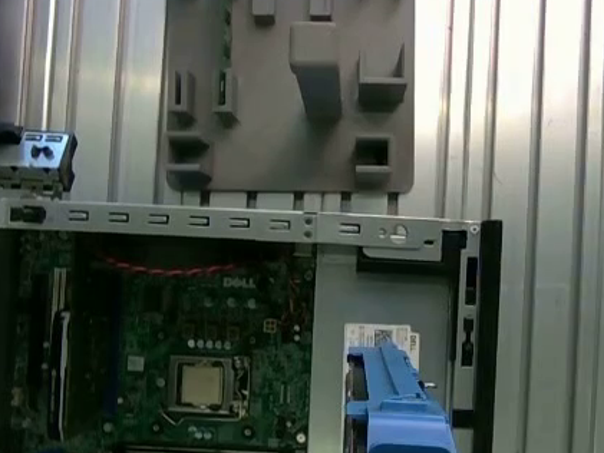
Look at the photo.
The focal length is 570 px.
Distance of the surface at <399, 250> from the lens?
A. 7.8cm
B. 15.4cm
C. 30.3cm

C

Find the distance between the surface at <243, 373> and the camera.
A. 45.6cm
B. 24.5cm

A

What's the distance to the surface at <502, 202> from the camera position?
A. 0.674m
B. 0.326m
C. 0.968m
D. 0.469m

D

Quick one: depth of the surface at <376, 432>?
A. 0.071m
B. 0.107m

B

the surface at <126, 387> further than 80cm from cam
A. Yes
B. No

B

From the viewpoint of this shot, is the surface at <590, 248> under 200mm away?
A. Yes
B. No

B

